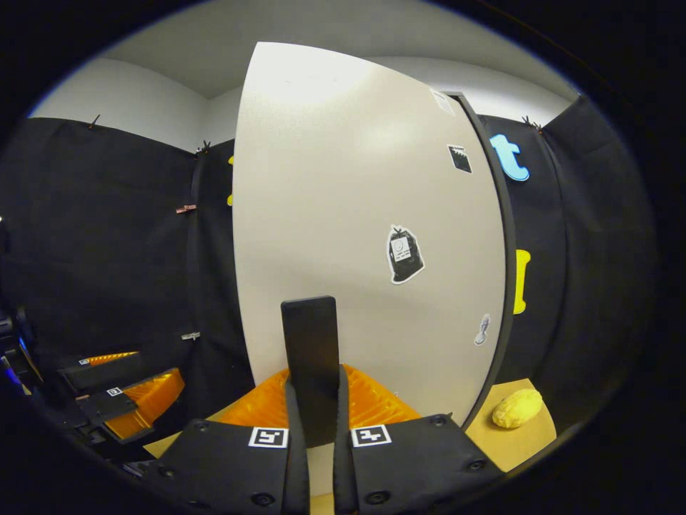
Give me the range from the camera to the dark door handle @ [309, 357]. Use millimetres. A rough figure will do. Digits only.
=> 108
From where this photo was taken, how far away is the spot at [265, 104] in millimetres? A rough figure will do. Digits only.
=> 124
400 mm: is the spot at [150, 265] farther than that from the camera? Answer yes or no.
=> Yes
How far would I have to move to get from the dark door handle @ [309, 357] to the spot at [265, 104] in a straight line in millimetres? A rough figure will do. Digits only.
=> 190
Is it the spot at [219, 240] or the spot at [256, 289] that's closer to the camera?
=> spot at [256, 289]
